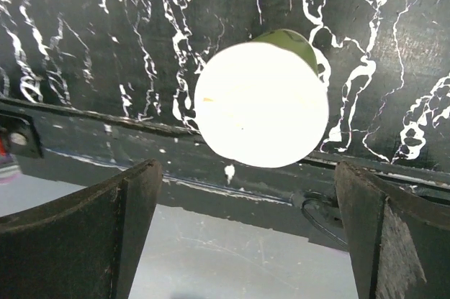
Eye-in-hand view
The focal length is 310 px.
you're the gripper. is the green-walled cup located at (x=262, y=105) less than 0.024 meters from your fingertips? No.
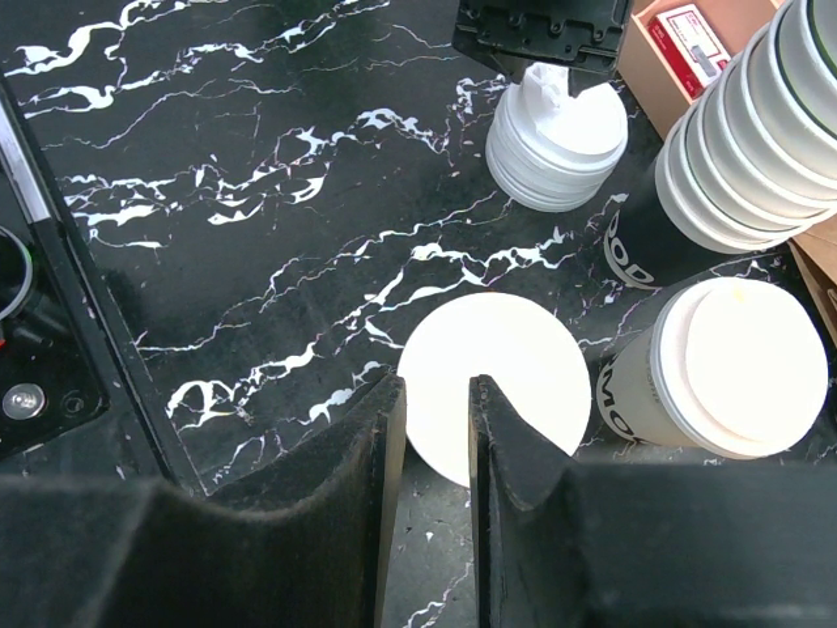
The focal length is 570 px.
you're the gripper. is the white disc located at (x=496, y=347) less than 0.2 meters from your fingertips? Yes.
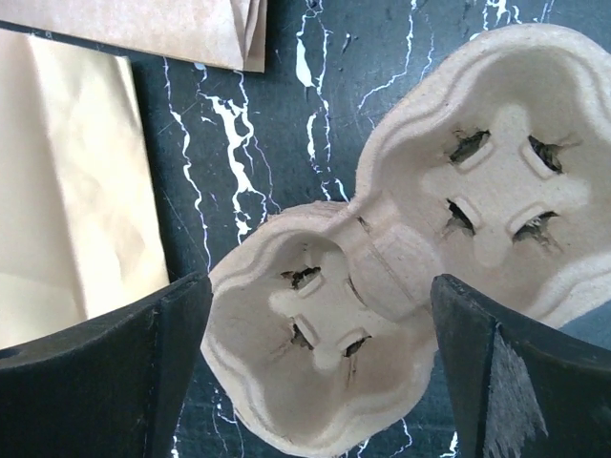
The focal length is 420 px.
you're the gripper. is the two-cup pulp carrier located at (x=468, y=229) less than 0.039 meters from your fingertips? No.
